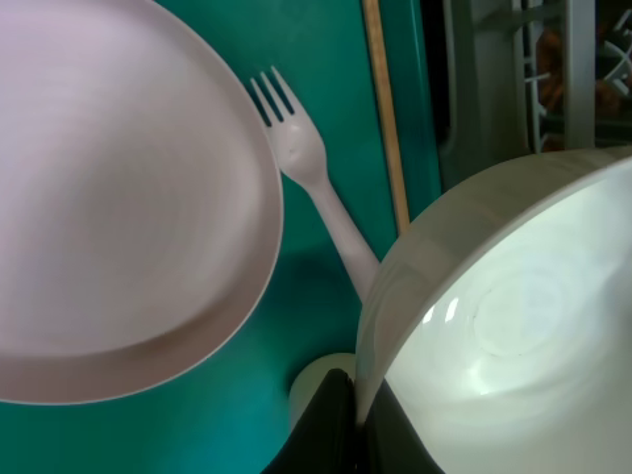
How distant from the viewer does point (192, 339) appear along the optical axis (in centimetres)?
22.0

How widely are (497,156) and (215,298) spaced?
0.491 ft

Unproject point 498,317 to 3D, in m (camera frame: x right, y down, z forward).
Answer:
(0.058, 0.026, 0.130)

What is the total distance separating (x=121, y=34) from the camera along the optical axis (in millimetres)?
178

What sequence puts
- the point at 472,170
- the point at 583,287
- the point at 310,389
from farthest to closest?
the point at 310,389 > the point at 472,170 > the point at 583,287

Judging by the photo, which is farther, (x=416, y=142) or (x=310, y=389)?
(x=310, y=389)

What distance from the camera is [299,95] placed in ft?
0.672

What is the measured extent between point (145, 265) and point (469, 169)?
0.161 metres

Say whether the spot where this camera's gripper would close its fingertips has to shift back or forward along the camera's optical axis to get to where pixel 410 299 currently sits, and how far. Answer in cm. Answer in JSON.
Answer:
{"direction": "back", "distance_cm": 2.1}

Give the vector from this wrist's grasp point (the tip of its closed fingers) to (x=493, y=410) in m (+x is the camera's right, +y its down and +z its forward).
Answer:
(0.051, 0.024, 0.042)

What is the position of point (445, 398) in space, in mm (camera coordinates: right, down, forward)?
(42, 53, 136)

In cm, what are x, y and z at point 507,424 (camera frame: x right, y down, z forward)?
(6.3, 6.2, 13.5)

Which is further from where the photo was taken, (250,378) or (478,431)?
(250,378)

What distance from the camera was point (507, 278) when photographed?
0.410ft

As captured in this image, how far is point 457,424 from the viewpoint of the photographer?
136 mm

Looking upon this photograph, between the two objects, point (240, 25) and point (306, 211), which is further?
point (306, 211)

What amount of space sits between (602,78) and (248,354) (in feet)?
0.771

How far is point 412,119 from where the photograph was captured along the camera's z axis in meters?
0.209

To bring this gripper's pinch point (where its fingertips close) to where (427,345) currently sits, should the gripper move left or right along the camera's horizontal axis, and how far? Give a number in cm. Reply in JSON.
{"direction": "right", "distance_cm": 2.7}

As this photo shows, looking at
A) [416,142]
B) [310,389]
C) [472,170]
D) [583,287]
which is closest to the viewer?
[583,287]

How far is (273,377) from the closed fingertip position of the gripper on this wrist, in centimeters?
16.8

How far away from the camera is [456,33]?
17.1 cm

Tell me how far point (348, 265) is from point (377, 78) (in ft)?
0.316

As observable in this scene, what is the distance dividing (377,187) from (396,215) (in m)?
0.019

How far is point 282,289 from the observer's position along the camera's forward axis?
0.235 m

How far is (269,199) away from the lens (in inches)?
7.98

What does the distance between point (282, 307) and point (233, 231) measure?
5.3cm
